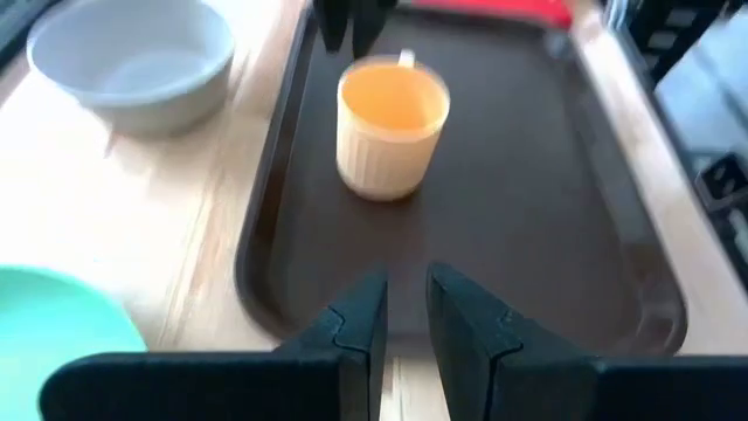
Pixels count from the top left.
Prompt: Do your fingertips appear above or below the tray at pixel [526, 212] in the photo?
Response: Below

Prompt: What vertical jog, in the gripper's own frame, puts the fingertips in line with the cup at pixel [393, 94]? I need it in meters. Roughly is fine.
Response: 0.04 m up

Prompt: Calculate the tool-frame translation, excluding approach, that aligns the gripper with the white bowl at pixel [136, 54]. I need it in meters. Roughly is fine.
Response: 0.27 m left; 0.08 m up

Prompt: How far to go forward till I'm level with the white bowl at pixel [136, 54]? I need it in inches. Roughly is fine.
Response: 13 in

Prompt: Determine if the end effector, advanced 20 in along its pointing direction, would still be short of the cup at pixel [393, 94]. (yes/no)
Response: No

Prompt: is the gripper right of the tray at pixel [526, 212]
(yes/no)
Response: No

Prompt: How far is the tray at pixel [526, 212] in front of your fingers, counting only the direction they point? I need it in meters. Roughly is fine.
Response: 0.24 m

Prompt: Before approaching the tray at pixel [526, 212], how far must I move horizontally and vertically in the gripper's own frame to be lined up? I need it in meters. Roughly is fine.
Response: 0.13 m right; 0.07 m down

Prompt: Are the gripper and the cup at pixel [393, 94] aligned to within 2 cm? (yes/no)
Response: No

